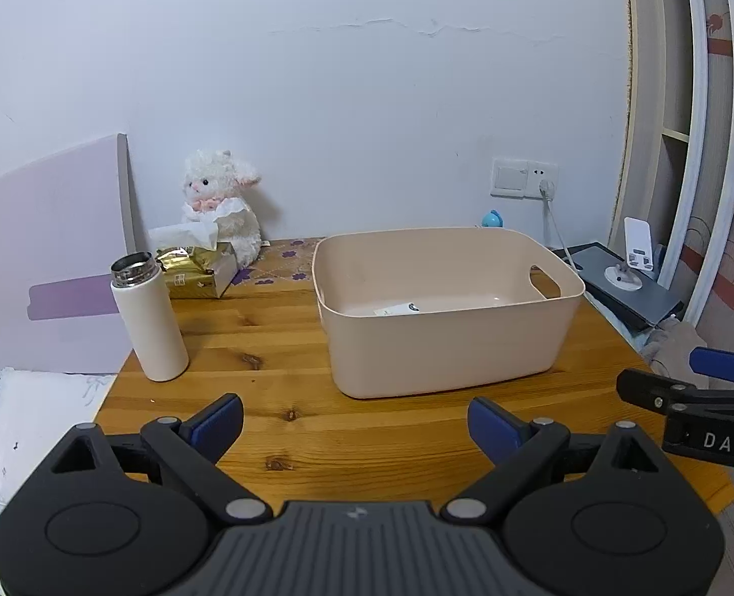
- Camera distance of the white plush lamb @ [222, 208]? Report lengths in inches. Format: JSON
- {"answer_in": 24.5}
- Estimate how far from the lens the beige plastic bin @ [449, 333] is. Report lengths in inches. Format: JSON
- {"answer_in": 13.6}
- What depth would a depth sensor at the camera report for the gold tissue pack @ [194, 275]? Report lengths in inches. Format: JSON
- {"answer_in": 22.4}
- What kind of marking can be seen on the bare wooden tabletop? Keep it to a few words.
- Wood grain with dark knots
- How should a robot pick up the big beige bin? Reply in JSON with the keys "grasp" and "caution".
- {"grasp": "hold it by the rim or the handle cutout", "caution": "keep it level so the item inside does not slide around"}
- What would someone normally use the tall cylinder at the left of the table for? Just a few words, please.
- Carrying drinks
